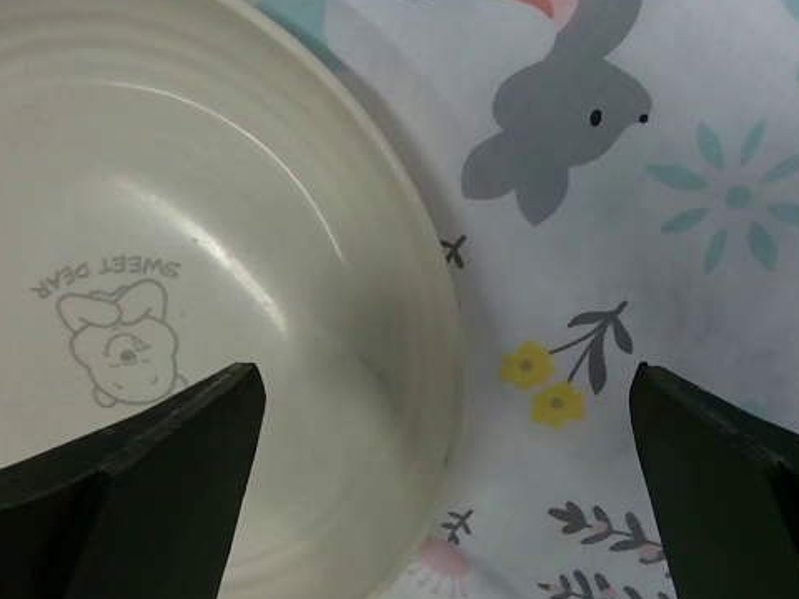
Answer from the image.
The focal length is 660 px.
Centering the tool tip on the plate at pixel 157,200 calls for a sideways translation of 7.7 cm left.
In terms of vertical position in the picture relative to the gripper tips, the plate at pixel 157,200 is further up.
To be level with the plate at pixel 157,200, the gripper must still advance 5.0 cm.
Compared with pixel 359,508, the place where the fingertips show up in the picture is higher.
